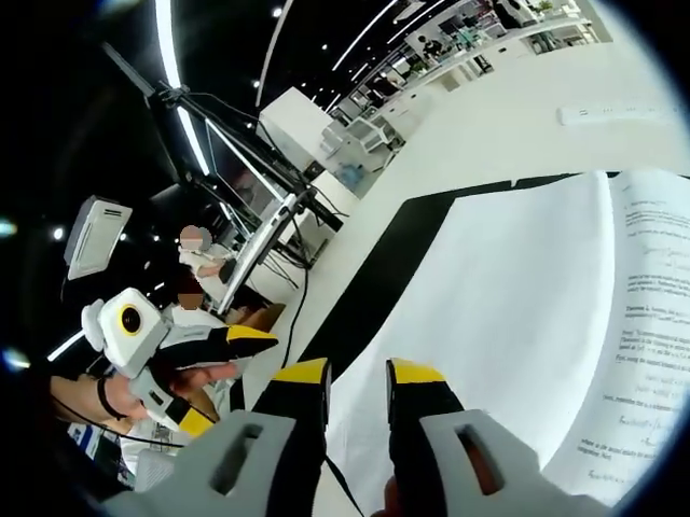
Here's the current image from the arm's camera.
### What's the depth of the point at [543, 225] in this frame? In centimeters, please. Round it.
I'd say 13 cm.

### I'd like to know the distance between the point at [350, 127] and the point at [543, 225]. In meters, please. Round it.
Estimated: 3.32 m.

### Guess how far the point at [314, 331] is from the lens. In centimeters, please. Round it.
The camera is 31 cm from the point at [314, 331].

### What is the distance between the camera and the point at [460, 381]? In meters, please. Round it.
The depth is 0.12 m.

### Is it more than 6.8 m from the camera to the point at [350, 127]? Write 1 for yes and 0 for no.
0

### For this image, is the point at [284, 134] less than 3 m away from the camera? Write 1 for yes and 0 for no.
0

